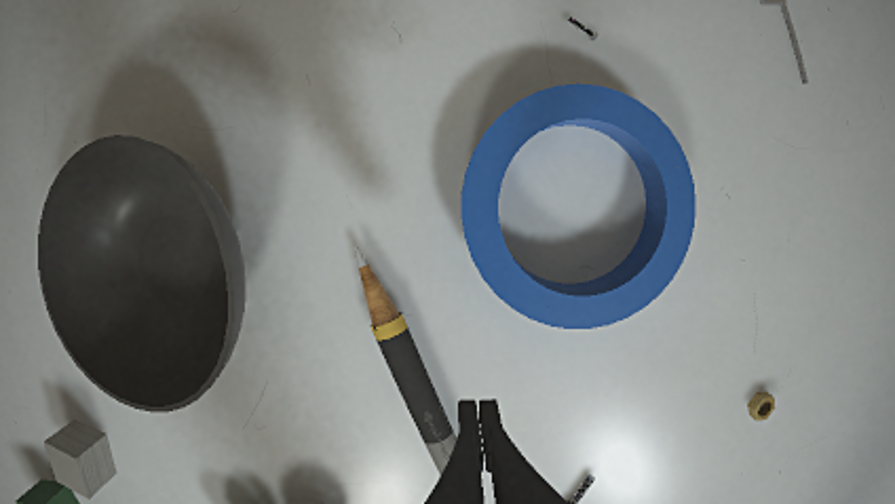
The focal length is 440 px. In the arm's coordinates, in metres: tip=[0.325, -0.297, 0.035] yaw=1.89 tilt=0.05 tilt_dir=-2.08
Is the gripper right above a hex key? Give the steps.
Hex key: pixel (792, 34)
Where the gripper would land: (471, 331)
Gap right in the image ~ 0.190 m
Gap up in the image ~ 0.166 m
Image right, in the arm's axes = (cos(yaw), sin(yaw)) = (cos(1.89), sin(1.89)) = (-0.314, 0.949)
Image up, in the arm's axes = (-sin(yaw), cos(yaw)) = (-0.949, -0.314)
Move = gap right * image right + gap up * image up = 0.190 * (-0.314, 0.949) + 0.166 * (-0.949, -0.314) = (-0.217, 0.128) m
Goal = tip + move = (0.325, -0.297) + (-0.217, 0.128) = (0.108, -0.169) m
Distance to move = sqrt((-0.217)**2 + 0.128**2) = 0.252 m
Lined up (within 0.02 m)? 0.252 >= 0.02, so no
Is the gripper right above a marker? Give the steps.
Marker: pixel (406, 367)
Where the gripper would land: (471, 331)
Gap right in the image ~ -0.031 m
Gap up in the image ~ -0.013 m
Image right, in the arm's axes = (cos(yaw), sin(yaw)) = (cos(1.89), sin(1.89)) = (-0.314, 0.949)
Image up, in the arm's axes = (-sin(yaw), cos(yaw)) = (-0.949, -0.314)
Move = gap right * image right + gap up * image up = -0.031 * (-0.314, 0.949) + (-0.013) * (-0.949, -0.314) = (0.022, -0.025) m
Goal = tip + move = (0.325, -0.297) + (0.022, -0.025) = (0.347, -0.322) m
Distance to move = sqrt(0.022**2 + (-0.025)**2) = 0.033 m
Lined up (within 0.02 m)? 0.033 >= 0.02, so no
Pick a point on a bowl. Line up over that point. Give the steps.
Bowl: pixel (142, 273)
Where the gripper would land: (471, 331)
Gap right in the image ~ -0.185 m
Gap up in the image ~ 0.031 m
Image right, in the arm's axes = (cos(yaw), sin(yaw)) = (cos(1.89), sin(1.89)) = (-0.314, 0.949)
Image up, in the arm's axes = (-sin(yaw), cos(yaw)) = (-0.949, -0.314)
Move = gap right * image right + gap up * image up = -0.185 * (-0.314, 0.949) + 0.031 * (-0.949, -0.314) = (0.029, -0.185) m
Goal = tip + move = (0.325, -0.297) + (0.029, -0.185) = (0.354, -0.482) m
Distance to move = sqrt(0.029**2 + (-0.185)**2) = 0.187 m
Lined up before the move (within 0.02 m)? 0.187 >= 0.02, so no
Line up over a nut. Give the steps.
Nut: pixel (765, 408)
Where the gripper would land: (471, 331)
Gap right in the image ~ 0.186 m
Gap up in the image ~ -0.061 m
Image right, in the arm's axes = (cos(yaw), sin(yaw)) = (cos(1.89), sin(1.89)) = (-0.314, 0.949)
Image up, in the arm's axes = (-sin(yaw), cos(yaw)) = (-0.949, -0.314)
Move = gap right * image right + gap up * image up = 0.186 * (-0.314, 0.949) + (-0.061) * (-0.949, -0.314) = (-0.001, 0.196) m
Goal = tip + move = (0.325, -0.297) + (-0.001, 0.196) = (0.324, -0.101) m
Distance to move = sqrt((-0.001)**2 + 0.196**2) = 0.196 m
Lined up before the move (within 0.02 m)? 0.196 >= 0.02, so no
